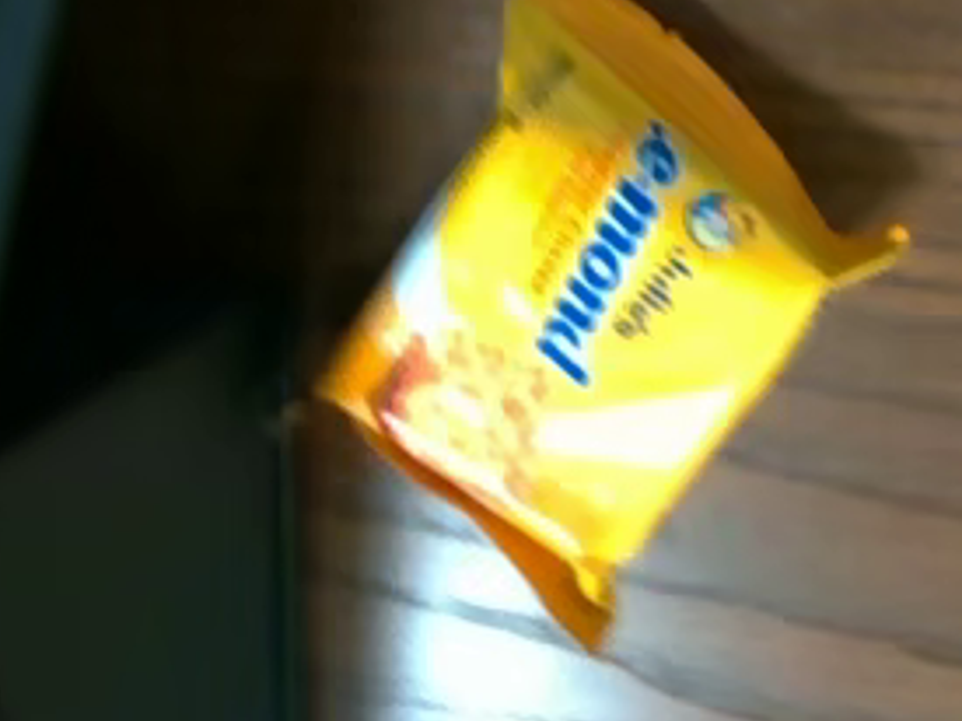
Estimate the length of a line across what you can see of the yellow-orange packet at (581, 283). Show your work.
Actual size: about 6.9 cm
Opposite edges: (428, 484), (728, 93)
Size in pixels = sqrt((728 - 428)^2 + (484 - 93)^2) = 493 px
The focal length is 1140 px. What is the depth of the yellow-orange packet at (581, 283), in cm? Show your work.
Distance = focal length * actual size / size in pixels = 1140 * 6.9 / 493 = 16.0 cm
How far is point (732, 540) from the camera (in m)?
0.183
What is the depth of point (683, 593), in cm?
18.7
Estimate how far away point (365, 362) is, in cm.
16.0
